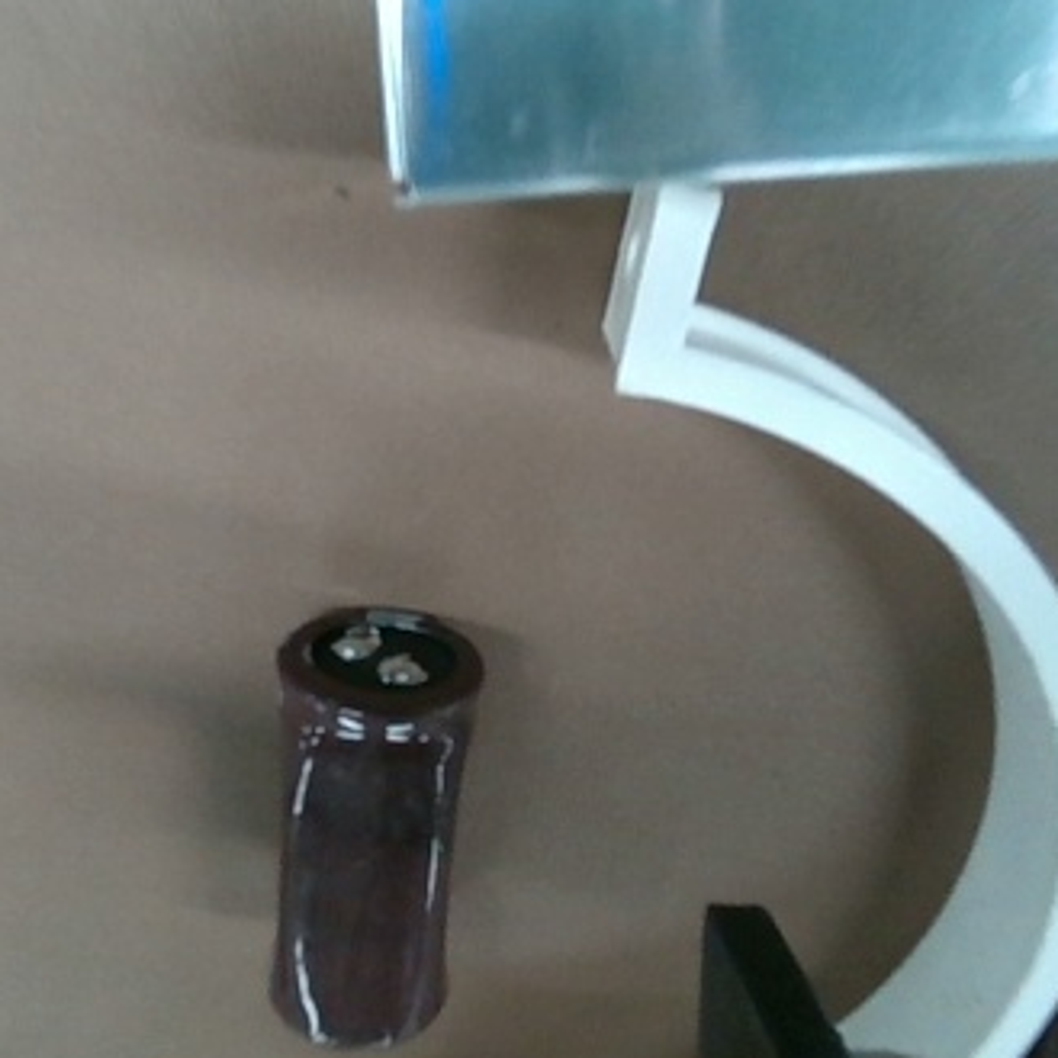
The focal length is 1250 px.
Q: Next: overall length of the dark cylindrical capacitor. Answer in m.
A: 0.07
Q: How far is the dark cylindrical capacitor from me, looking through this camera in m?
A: 0.18
